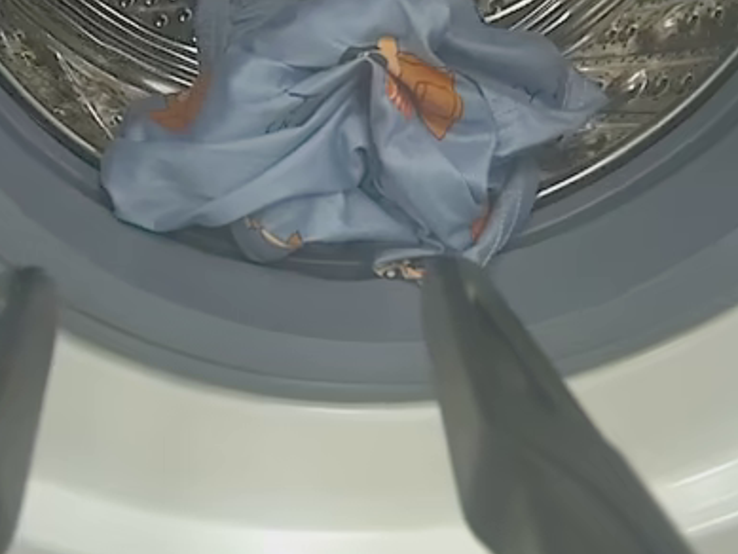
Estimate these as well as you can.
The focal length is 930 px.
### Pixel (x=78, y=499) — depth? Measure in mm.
From where the picture was taken, pixel (x=78, y=499) is about 335 mm away.

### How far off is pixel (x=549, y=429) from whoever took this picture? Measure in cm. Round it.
From where the picture was taken, pixel (x=549, y=429) is about 8 cm away.

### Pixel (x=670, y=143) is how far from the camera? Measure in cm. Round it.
Looking through the camera, pixel (x=670, y=143) is about 33 cm away.

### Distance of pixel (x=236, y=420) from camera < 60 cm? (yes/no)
Yes.

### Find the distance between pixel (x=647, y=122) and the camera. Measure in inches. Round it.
Pixel (x=647, y=122) is at a depth of 14 in.

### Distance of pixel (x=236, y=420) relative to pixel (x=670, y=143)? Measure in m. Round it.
The Euclidean distance from pixel (x=670, y=143) to pixel (x=236, y=420) measures 0.18 m.

